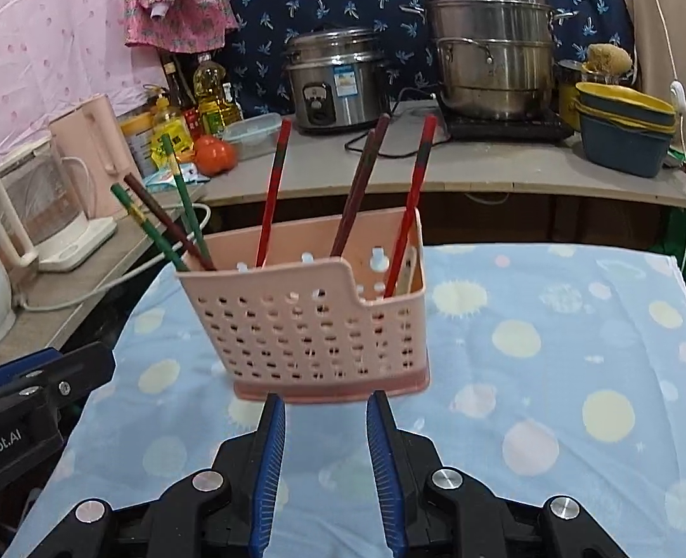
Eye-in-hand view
How far is the spot at pixel (208, 527) to the spot at pixel (643, 240)?
[A] 21.1 inches [B] 37.0 inches
Answer: B
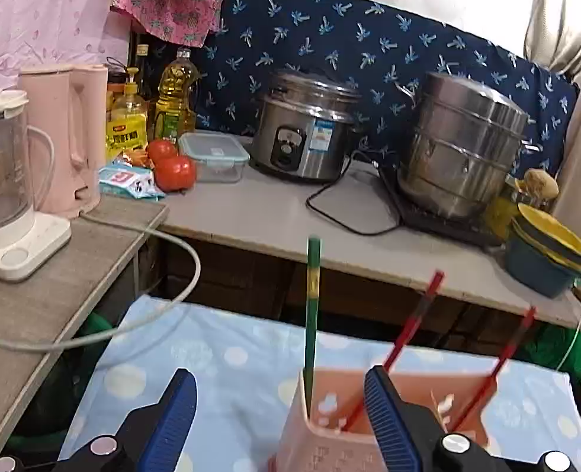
How far is the spot at pixel (483, 109) to the spot at pixel (568, 332)?
[A] 25.6 inches [B] 16.5 inches
Answer: A
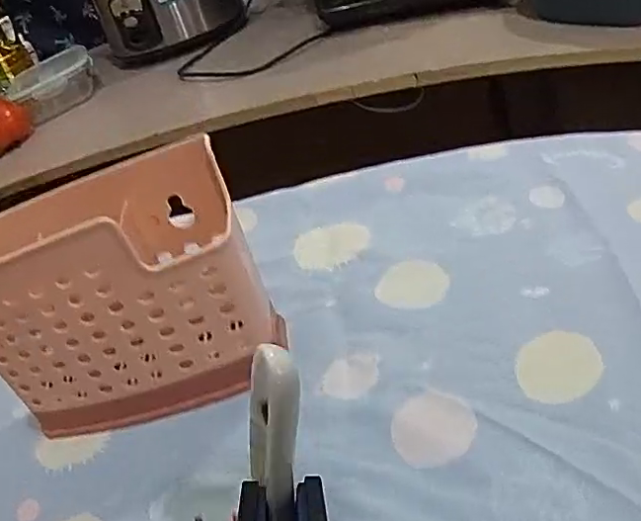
How far is the spot at pixel (345, 85) to the spot at pixel (470, 415)?
[A] 8.4 inches [B] 17.8 inches [C] 1.9 inches [D] 4.0 inches
Answer: B
